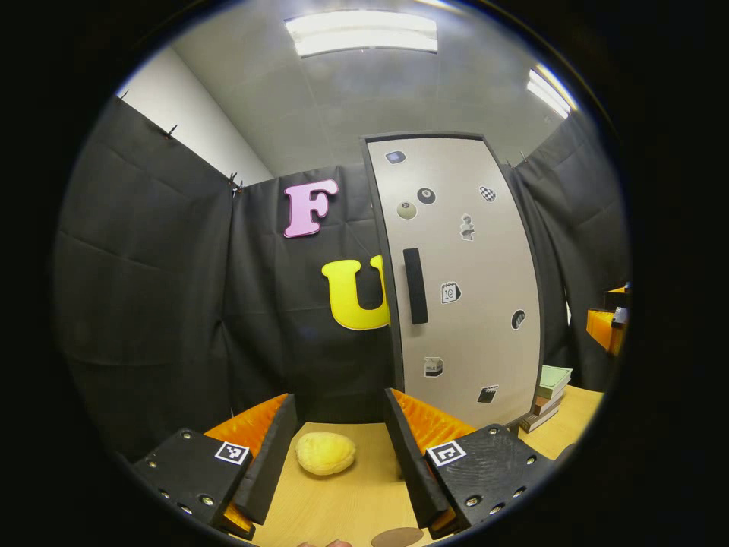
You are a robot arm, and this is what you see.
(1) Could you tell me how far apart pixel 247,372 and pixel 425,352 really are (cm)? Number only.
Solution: 90.7
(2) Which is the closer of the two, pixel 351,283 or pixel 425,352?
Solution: pixel 425,352
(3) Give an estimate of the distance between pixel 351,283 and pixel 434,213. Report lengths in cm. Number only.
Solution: 57.5
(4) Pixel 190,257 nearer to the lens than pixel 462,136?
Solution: Nope.
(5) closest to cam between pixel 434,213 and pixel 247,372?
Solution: pixel 434,213
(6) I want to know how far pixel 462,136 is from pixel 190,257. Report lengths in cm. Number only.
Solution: 128.0
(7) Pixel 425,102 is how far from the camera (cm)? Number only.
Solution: 193.6
